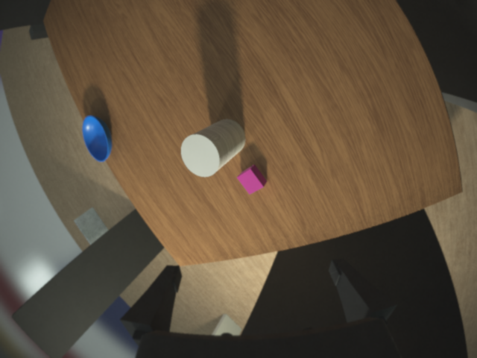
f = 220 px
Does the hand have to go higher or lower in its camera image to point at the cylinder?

Move up in the image.

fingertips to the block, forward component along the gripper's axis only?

Roughly 164 mm ahead of the tips.

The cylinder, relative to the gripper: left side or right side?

I'm going with left.

